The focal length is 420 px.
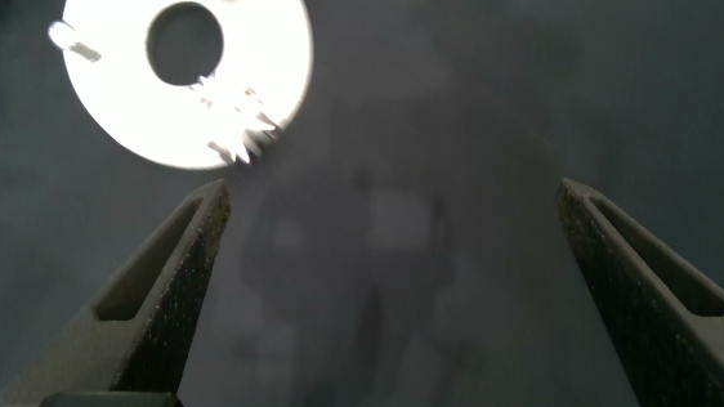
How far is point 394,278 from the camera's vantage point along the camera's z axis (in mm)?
266

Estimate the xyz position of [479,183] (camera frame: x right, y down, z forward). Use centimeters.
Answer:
(7.4, -1.2, 26.6)

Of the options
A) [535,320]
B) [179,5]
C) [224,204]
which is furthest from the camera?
[535,320]

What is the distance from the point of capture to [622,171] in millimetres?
271

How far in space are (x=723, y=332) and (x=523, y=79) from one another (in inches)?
8.62

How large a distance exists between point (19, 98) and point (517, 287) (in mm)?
330

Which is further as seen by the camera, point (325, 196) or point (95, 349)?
point (325, 196)

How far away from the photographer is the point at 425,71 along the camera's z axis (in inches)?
10.25

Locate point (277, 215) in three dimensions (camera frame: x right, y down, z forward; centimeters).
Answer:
(-5.3, 0.8, 26.0)

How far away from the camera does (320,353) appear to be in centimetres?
26.6

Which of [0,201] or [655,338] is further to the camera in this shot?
[0,201]

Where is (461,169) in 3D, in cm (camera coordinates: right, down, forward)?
(6.3, -2.1, 26.5)

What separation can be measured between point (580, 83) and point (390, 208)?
0.469ft

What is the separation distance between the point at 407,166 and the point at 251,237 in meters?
0.107

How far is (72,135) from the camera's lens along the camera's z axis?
0.821ft

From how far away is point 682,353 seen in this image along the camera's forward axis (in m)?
0.074

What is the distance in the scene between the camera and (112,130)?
0.806 feet

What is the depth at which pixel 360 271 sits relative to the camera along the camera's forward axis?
0.265 meters

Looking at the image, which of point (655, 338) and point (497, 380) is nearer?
point (655, 338)

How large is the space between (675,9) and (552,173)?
12.8 cm

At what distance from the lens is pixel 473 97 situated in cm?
26.3

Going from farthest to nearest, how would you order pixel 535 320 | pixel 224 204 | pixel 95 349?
pixel 535 320, pixel 224 204, pixel 95 349
